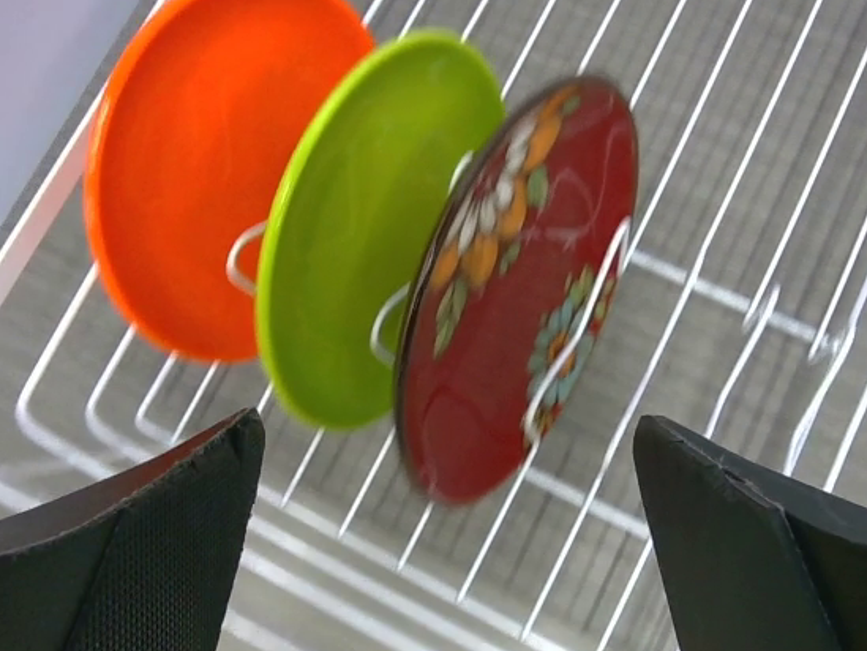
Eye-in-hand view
Input: State which side of the image the orange plate at (x=217, y=90) should be moved toward to align with the gripper.
a: right b: left
Output: a
Input: Choose left or right: where is the gripper relative to the dish rack at (x=788, y=319) in the picture?
a: right b: left
Output: b
Input: Tell me if the lime green plate at (x=360, y=198) is on the right or left side of the gripper as shown in the photo.
a: right b: left
Output: b
Input: So, are my fingers currently left of the dark red flowered plate at (x=539, y=203)?
a: No b: Yes
Output: b
Input: When the lime green plate at (x=360, y=198) is moved over to the dish rack at (x=788, y=319), does it end up farther from the camera or closer to it?
a: closer b: farther
Output: b
